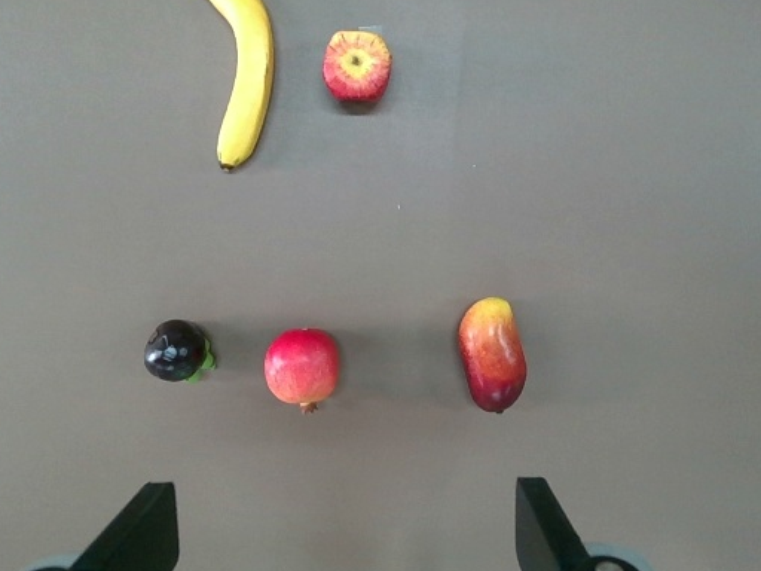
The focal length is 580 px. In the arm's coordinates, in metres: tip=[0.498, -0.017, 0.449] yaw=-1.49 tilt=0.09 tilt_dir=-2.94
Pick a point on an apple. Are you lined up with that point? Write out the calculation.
Apple: pixel (357, 61)
Where the gripper would land: (372, 260)
Gap right in the picture ≈ -0.008 m
Gap up in the picture ≈ 0.192 m
Picture right, in the arm's axes = (cos(yaw), sin(yaw)) = (cos(-1.49), sin(-1.49)) = (0.081, -0.997)
Picture up, in the arm's axes = (-sin(yaw), cos(yaw)) = (0.997, 0.081)
Move = gap right × picture right + gap up × picture up = -0.008 × (0.081, -0.997) + 0.192 × (0.997, 0.081) = (0.191, 0.024) m
Goal = tip + move = (0.498, -0.017) + (0.191, 0.024) = (0.689, 0.007) m
Length of the move = √(0.191² + 0.024²) = 0.193 m
Lined up (within 0.02 m)? 0.193 ≥ 0.02, so no
